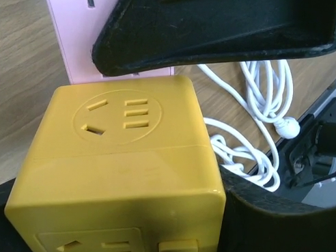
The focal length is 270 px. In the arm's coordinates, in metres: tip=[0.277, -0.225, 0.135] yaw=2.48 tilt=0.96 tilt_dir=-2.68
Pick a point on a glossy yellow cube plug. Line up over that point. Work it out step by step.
Glossy yellow cube plug: pixel (119, 161)
Spot straight below the gripper: (72, 135)
Gap right in the picture ≈ -0.038 m (as if seen from straight overhead; perspective puts the point's pixel right of the landing spot)
Gap up in the picture ≈ 0.010 m (as if seen from straight overhead; perspective puts the point's pixel below the landing spot)
Picture right, in the arm's axes = (cos(yaw), sin(yaw)) = (cos(2.48), sin(2.48)) = (-0.789, 0.614)
Picture up, in the arm's axes = (-sin(yaw), cos(yaw)) = (-0.614, -0.789)
Move = gap right × picture right + gap up × picture up = -0.038 × (-0.789, 0.614) + 0.010 × (-0.614, -0.789) = (0.024, -0.031) m
New position = tip + move = (0.277, -0.225) + (0.024, -0.031) = (0.301, -0.256) m
Length of the move = √(0.024² + (-0.031)²) = 0.039 m
Lined up before the move (within 0.02 m)? 0.039 ≥ 0.02, so no
